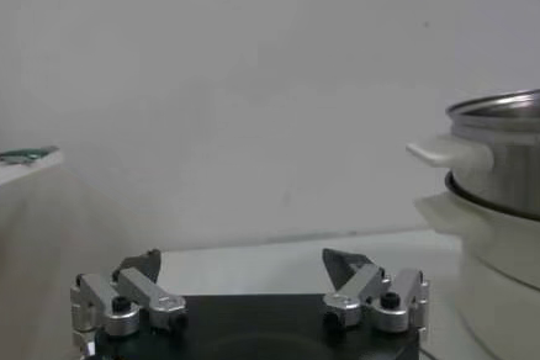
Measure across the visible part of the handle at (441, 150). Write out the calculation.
Physical size ≈ 7.1 cm
Opposite edges: (407, 145), (492, 159)
Size in pixels = √((492 - 407)² + (159 - 145)²) = 86 px
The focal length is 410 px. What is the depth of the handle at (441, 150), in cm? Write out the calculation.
Depth = focal length × physical size / size in pixels = 410 × 7.1 / 86 = 33.8 cm
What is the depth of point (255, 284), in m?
0.56
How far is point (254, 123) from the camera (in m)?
0.67
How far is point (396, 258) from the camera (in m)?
0.58
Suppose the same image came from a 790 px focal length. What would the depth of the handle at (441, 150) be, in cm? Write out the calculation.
Depth = focal length × physical size / size in pixels = 790 × 7.1 / 86 = 65.2 cm
